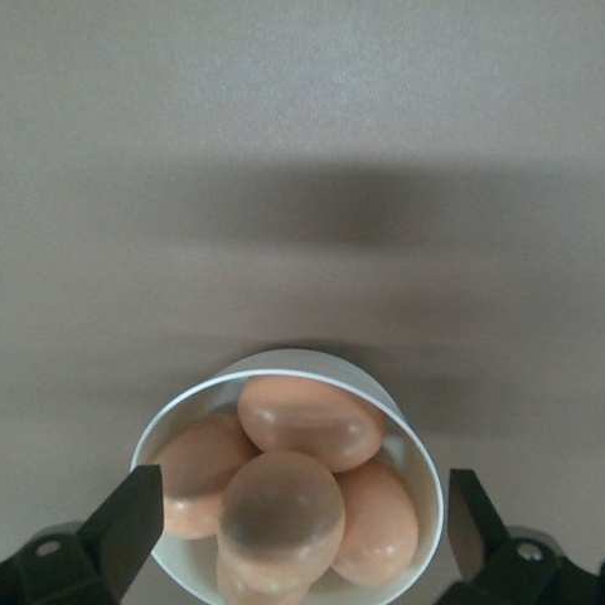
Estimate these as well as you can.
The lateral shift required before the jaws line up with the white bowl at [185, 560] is 5.4 centimeters left.
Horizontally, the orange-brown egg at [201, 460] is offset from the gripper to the left.
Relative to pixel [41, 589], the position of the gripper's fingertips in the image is higher.
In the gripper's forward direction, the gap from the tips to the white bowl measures 3.3 centimeters.
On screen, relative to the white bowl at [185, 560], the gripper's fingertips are higher.
